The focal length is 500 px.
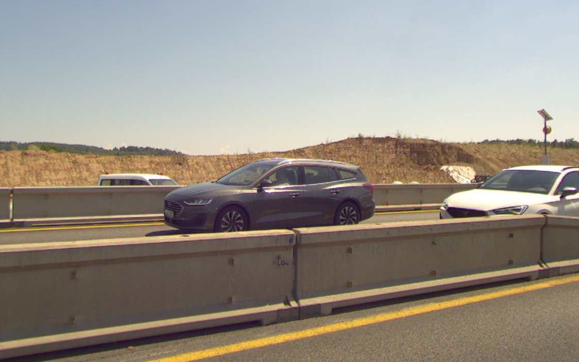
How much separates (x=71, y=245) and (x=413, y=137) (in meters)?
64.1

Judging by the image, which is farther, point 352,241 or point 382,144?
point 382,144

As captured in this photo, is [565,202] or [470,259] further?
[565,202]

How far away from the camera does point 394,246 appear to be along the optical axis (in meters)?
5.65

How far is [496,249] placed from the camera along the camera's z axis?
668 centimetres

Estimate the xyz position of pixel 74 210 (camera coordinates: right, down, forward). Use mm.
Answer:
(-4691, 618, 10683)

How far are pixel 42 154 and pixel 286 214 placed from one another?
49.5m

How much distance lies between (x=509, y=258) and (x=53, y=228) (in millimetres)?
8016

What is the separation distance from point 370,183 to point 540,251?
4.25 m

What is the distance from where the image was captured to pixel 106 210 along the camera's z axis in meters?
11.0

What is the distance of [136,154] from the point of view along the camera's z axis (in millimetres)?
57577

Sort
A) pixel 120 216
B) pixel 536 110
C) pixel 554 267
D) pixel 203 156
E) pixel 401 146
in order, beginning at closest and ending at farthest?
pixel 554 267, pixel 120 216, pixel 536 110, pixel 203 156, pixel 401 146

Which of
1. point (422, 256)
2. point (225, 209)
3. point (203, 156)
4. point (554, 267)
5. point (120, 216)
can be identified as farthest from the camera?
point (203, 156)

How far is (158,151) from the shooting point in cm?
5948

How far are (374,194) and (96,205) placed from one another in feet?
20.1

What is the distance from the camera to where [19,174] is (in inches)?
1885

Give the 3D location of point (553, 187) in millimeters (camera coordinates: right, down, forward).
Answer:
(4896, 107, 9899)

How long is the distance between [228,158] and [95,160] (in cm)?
1587

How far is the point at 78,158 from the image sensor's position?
53.5 meters

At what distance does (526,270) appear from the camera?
6823 millimetres

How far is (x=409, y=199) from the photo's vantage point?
16262 mm

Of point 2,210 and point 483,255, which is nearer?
point 483,255

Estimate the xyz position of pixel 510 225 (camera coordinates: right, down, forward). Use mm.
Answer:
(2815, 546, 6787)
